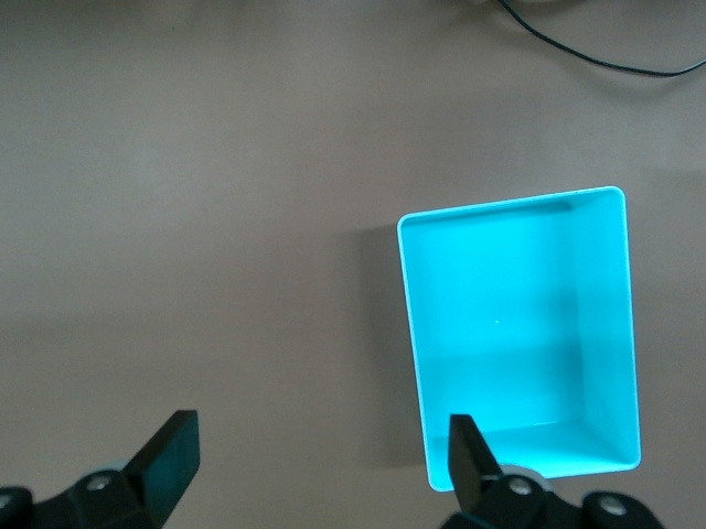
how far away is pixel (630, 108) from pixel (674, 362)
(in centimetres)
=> 34
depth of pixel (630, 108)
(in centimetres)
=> 53
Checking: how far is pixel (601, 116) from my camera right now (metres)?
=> 0.54
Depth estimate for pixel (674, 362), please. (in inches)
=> 22
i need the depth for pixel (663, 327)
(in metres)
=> 0.56
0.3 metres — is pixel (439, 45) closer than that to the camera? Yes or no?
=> No.
